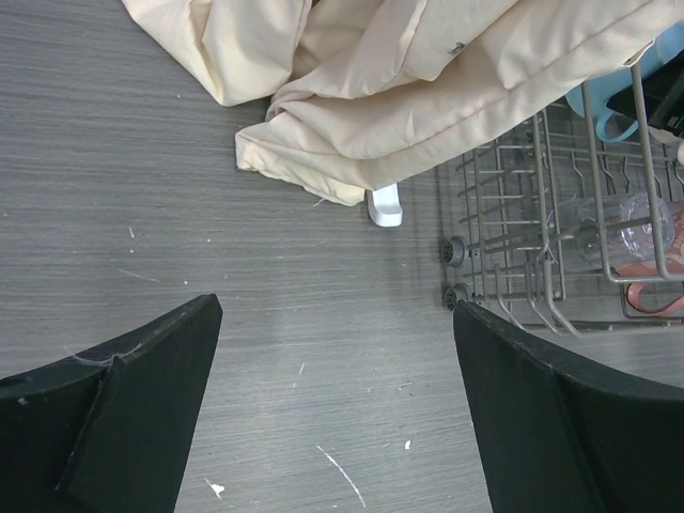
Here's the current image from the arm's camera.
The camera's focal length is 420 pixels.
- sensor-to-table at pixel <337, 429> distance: 41 centimeters
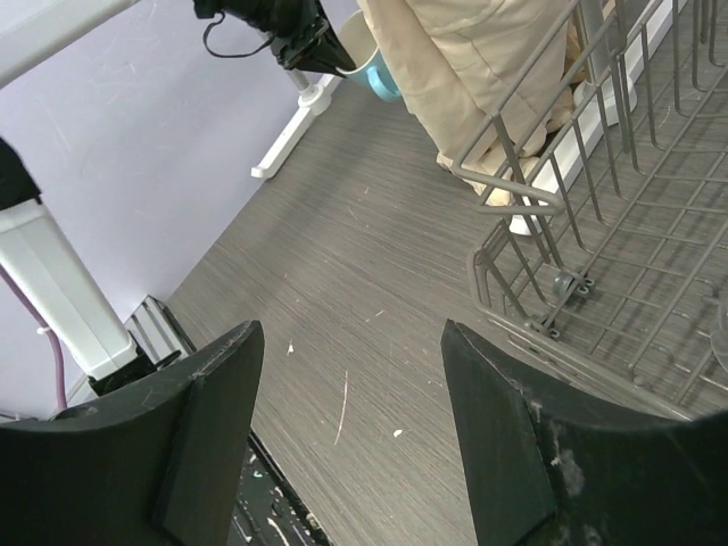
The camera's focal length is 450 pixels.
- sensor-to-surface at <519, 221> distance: 44 centimeters
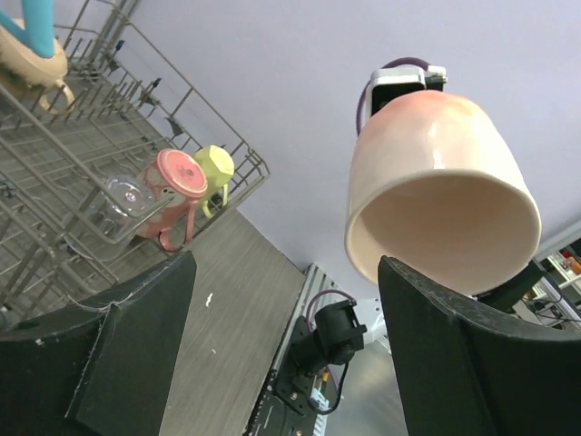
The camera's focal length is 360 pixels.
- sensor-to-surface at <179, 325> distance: 13 centimeters
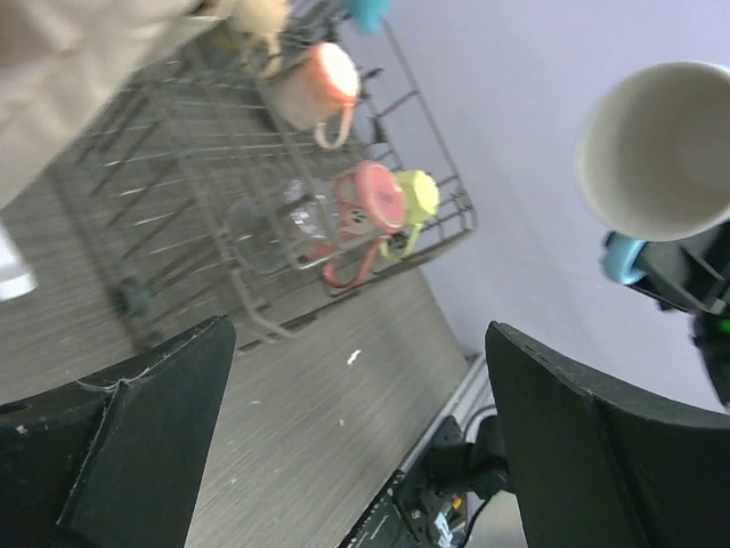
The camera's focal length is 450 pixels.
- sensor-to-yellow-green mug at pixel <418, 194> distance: 58 centimeters
